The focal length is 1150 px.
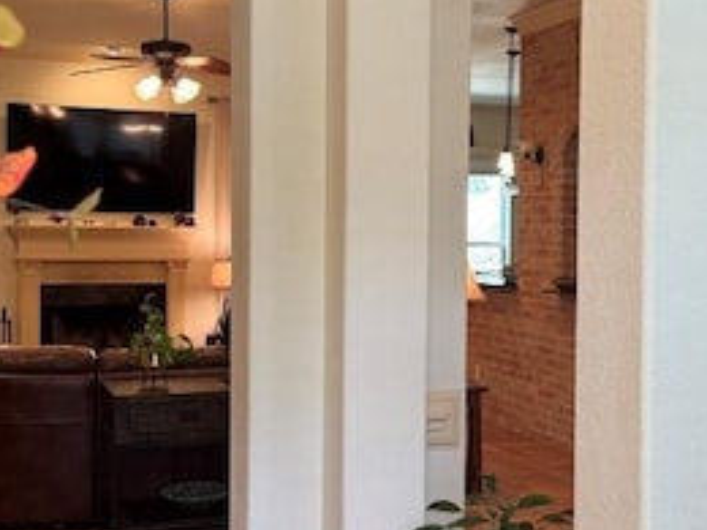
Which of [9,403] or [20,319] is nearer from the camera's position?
[9,403]

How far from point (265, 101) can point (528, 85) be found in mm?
4709

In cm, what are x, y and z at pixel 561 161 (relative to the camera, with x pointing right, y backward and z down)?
(139, -759, -69)

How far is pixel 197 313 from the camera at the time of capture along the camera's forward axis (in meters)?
10.9

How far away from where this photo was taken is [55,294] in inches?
411

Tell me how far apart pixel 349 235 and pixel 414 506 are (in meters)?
0.89

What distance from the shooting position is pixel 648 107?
6.38 ft

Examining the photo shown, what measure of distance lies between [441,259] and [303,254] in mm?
477

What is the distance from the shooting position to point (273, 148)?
3.67 metres

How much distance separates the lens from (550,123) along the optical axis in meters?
7.74

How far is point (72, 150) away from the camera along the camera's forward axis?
1011cm

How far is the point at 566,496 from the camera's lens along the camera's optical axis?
6495mm

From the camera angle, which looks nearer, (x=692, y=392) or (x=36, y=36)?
(x=692, y=392)

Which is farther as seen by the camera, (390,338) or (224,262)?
(224,262)

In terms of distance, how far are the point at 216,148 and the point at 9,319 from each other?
2412mm

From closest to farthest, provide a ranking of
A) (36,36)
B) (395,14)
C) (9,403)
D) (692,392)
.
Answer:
(692,392) < (395,14) < (9,403) < (36,36)

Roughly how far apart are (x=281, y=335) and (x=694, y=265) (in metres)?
1.91

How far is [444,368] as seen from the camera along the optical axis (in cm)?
385

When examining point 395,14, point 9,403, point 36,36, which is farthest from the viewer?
point 36,36

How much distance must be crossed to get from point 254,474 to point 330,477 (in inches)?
9.4

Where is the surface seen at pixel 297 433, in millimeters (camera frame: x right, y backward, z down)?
(-174, -3708, 539)

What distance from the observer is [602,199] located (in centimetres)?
208

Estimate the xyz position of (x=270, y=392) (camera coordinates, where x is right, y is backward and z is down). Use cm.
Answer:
(-26, -368, 40)
